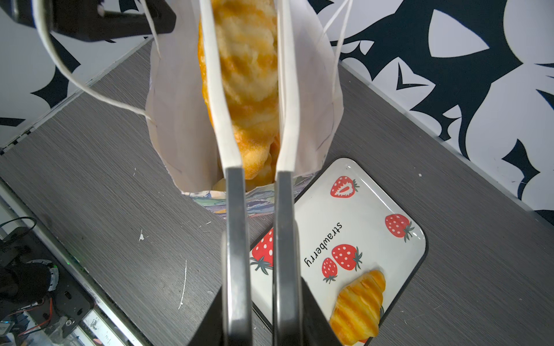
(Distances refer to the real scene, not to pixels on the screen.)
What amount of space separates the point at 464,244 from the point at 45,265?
0.833 m

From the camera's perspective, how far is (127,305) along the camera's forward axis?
0.352m

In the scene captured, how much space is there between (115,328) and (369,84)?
0.738 meters

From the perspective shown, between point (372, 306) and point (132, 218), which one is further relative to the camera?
point (132, 218)

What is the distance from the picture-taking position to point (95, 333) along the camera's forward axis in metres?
0.336

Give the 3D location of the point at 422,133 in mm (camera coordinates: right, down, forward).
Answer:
(393, -96, 489)

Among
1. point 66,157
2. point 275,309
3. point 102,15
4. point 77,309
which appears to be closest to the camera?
point 275,309

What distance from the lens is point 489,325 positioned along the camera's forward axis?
0.394m

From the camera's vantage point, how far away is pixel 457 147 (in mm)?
469

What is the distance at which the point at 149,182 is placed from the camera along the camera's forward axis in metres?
0.404

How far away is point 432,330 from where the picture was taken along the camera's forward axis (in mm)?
384

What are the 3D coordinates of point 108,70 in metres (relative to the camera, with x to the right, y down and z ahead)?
(-0.382, -0.235, 0.467)

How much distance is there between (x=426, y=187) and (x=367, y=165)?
14.7cm

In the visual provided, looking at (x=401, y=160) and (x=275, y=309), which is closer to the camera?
(x=275, y=309)

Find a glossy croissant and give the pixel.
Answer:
(245,74)

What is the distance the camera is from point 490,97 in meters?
0.372

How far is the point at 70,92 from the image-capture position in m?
0.471

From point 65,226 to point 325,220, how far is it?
51.4 cm
